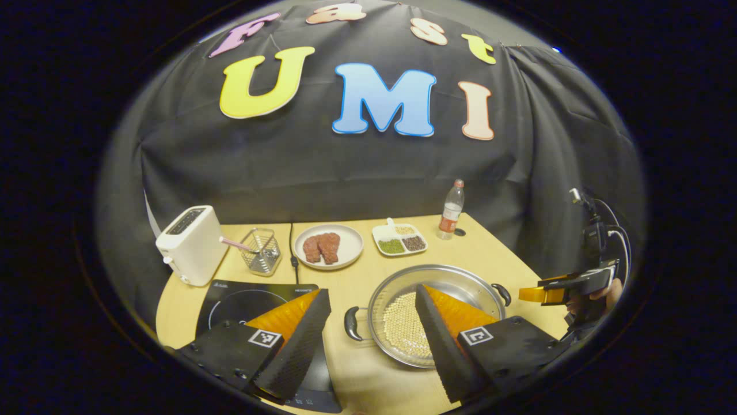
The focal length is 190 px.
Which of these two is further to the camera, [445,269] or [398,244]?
[398,244]

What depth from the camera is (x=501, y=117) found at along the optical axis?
2.094ft

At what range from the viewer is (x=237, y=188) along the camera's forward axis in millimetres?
576

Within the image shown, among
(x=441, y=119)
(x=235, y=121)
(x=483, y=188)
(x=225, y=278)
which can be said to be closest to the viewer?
(x=225, y=278)

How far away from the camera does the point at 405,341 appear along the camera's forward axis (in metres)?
0.27

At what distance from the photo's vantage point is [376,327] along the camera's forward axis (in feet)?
0.94

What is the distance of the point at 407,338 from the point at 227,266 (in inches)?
21.97

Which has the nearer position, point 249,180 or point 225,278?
point 225,278

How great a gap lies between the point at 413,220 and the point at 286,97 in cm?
75.0

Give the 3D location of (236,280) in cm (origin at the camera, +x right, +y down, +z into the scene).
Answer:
(-37.9, 22.9, 39.8)

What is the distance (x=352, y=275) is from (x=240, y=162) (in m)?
0.58

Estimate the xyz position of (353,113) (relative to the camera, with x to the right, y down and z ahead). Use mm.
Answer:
(-50, -377, 553)

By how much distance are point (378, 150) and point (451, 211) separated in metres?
0.36

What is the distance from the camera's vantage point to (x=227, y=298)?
0.28 meters

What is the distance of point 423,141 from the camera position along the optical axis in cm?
64.7

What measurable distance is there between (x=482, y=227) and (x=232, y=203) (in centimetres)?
107.9

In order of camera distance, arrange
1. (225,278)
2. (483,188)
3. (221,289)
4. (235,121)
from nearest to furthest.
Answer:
(221,289) < (225,278) < (235,121) < (483,188)

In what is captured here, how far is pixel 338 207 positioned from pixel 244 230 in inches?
16.17

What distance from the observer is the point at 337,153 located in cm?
61.2

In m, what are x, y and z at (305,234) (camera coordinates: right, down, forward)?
(-0.220, 0.097, 0.619)

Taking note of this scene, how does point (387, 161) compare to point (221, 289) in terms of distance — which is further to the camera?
point (387, 161)

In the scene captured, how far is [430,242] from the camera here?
24.99 inches

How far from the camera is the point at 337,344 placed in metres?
0.28
